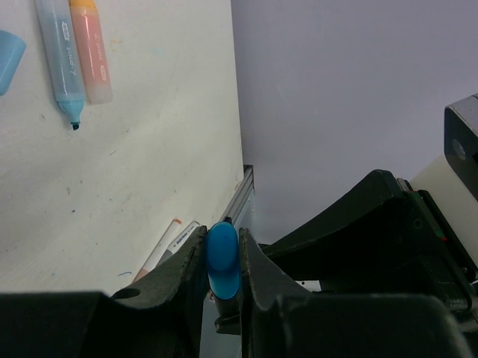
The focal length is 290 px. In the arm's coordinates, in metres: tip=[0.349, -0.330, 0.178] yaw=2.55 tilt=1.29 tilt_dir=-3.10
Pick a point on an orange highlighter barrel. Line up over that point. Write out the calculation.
Orange highlighter barrel: at (85, 16)
Where the gripper would land: left of the image
Offset right in the image: about 0.077 m
Offset up in the image: about 0.134 m
Image right, in the arm's axes = (cos(yaw), sin(yaw)) = (cos(2.55), sin(2.55)) = (-0.830, 0.558)
Image up, in the arm's axes = (-sin(yaw), cos(yaw)) = (-0.558, -0.830)
Move = offset right * image right + offset up * image up = 0.077 * (-0.830, 0.558) + 0.134 * (-0.558, -0.830) = (-0.139, -0.068) m
Target = tip + move = (0.349, -0.330) + (-0.139, -0.068) = (0.210, -0.398) m
Length of the move = sqrt((-0.139)^2 + (-0.068)^2) = 0.155 m
Already lined up (within 0.02 m)? 0.155 >= 0.02, so no
